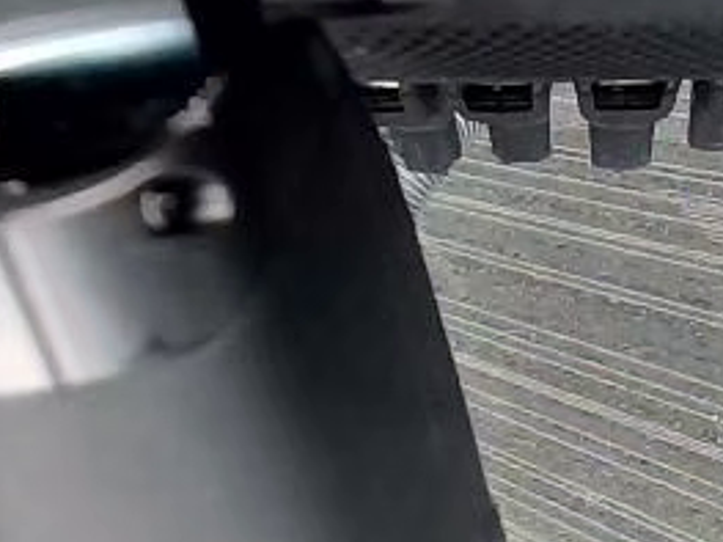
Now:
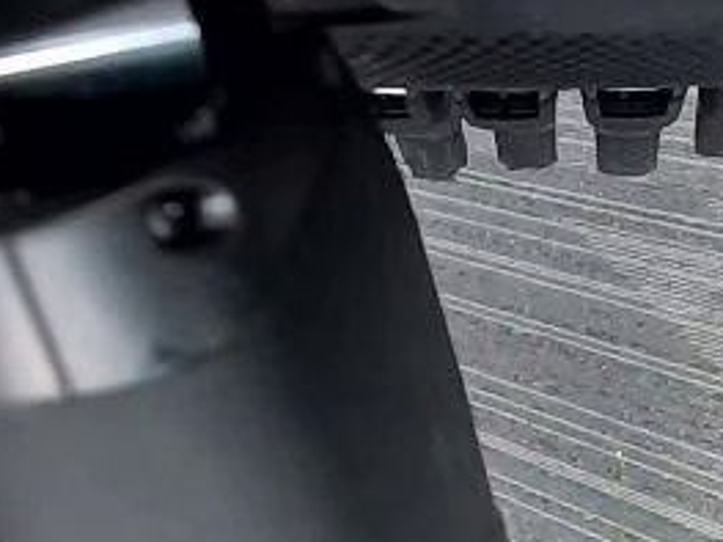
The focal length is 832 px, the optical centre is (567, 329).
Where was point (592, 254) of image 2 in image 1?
[685, 223]
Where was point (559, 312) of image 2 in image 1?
[654, 281]
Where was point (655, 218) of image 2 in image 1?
out of view
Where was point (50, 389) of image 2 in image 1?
on the gripper
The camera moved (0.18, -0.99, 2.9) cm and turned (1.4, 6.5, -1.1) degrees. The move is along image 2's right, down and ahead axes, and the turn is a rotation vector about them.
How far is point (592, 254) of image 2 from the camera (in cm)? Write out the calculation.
Match in image 1: (685, 223)
Lens distortion: small
Corrected for the turn = (685, 223) rotated by (-1.4, -6.5, 1.1) degrees = (591, 246)
Parallax in y = 246 - 254 = -8 px, too small to triangulate
Depth ~ 73.9 cm
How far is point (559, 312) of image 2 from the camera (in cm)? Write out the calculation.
Match in image 1: (654, 281)
Lens distortion: small
Corrected for the turn = (654, 281) rotated by (-1.4, -6.5, 1.1) degrees = (560, 302)
Parallax in y = 302 - 312 = -10 px
Pixels from centre = 302 - 329 = -27 px
Depth = (focal length * move down - pixels from centre * move ahead) / parallax = (832 * (-0.99) - (-27) * 2.9) / (-10) = (-823.68 - (-78.3)) / (-10) = -745.38 / (-10) = 74.5 cm
